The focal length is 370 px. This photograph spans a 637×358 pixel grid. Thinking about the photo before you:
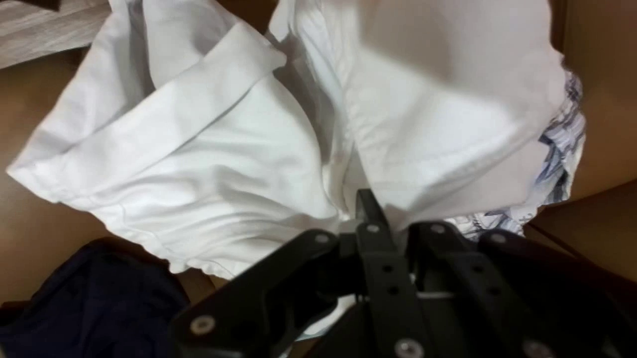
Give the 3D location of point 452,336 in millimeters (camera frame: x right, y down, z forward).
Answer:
(30, 35, 83)

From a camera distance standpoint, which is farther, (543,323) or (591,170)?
(591,170)

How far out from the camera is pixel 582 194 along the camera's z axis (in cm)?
62.9

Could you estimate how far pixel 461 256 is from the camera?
104 millimetres

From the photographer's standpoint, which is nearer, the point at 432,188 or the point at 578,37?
the point at 432,188

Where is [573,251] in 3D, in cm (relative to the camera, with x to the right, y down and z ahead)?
(43.8, 12.4, 63.4)

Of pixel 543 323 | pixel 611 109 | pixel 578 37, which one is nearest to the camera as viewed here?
pixel 543 323

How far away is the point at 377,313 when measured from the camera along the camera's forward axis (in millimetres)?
79

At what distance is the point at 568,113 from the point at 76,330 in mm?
640

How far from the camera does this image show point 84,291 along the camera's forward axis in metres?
0.42

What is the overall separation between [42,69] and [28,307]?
266mm

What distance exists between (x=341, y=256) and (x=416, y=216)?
38 mm

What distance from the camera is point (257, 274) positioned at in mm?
103

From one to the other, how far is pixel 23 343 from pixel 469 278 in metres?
0.51

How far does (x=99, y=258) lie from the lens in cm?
42.0

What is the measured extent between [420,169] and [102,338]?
18.01 inches

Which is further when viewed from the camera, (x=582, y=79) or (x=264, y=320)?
(x=582, y=79)

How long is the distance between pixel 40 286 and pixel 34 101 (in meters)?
0.21

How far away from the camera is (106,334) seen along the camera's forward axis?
1.419 ft

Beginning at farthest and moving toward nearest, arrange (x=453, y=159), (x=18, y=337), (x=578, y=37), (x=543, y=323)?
(x=578, y=37) → (x=18, y=337) → (x=453, y=159) → (x=543, y=323)

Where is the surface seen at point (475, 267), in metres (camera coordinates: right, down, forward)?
(0.042, 0.023, 0.099)

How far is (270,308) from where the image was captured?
3.74 inches

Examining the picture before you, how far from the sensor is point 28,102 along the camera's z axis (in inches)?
15.09
